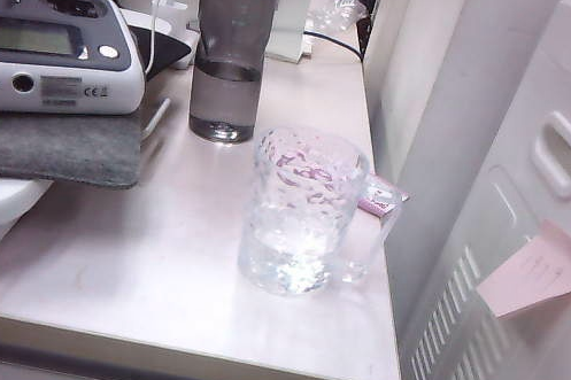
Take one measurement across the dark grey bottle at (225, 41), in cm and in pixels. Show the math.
Actual span ≈ 6.1 cm
Endpoints: (201, 37), (264, 49)
Apparent span = √((264 - 201)² + (49 - 37)²) = 64 px
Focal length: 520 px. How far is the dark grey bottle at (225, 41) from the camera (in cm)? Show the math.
Depth = focal length · actual span / apparent span = 520 · 6.1 / 64 = 49.6 cm
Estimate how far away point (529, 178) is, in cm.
42.8
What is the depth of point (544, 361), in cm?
36.3
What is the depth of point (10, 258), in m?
0.347
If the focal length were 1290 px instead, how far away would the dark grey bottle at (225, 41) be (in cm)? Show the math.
Depth = focal length · actual span / apparent span = 1290 · 6.1 / 64 = 123.0 cm
